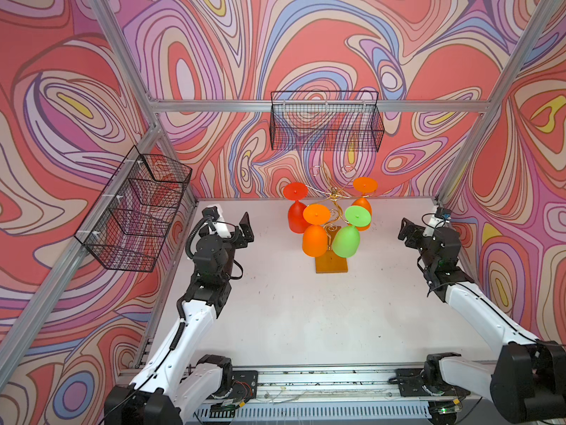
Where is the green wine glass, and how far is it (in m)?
(346, 239), 0.804 m
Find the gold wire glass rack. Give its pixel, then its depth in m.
(329, 263), 1.001 m
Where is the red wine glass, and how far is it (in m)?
(296, 191), 0.787 m
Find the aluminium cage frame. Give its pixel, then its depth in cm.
(31, 322), 49.5 cm
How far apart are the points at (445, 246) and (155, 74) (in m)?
1.022
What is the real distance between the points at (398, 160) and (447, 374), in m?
0.824
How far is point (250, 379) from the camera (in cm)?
74.5
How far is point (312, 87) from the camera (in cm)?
91.2
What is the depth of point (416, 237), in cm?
75.7
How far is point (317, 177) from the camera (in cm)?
120.4
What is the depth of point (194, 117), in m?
0.970
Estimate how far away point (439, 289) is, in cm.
62.6
